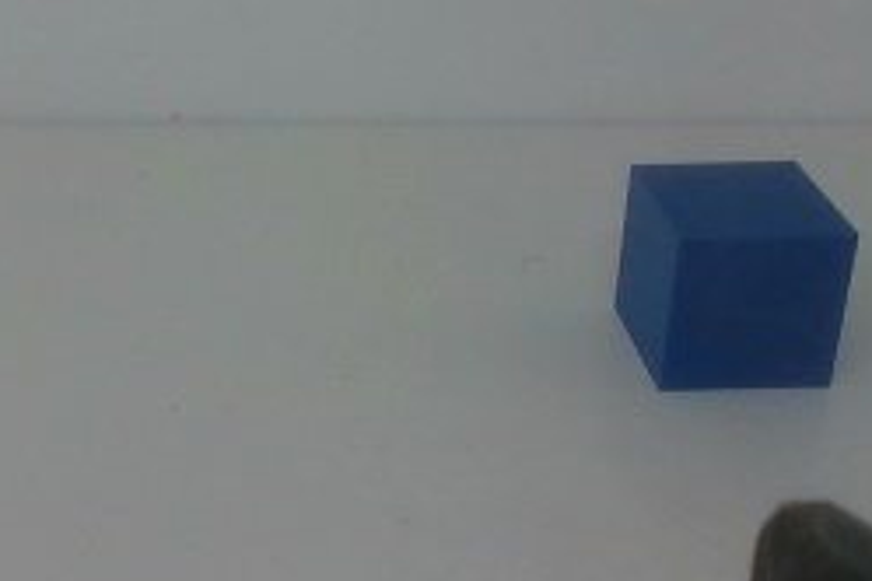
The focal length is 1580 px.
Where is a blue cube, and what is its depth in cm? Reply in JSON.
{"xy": [737, 232], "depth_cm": 44.4}
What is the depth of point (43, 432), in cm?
45.4
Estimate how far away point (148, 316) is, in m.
0.513
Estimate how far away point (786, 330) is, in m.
0.456
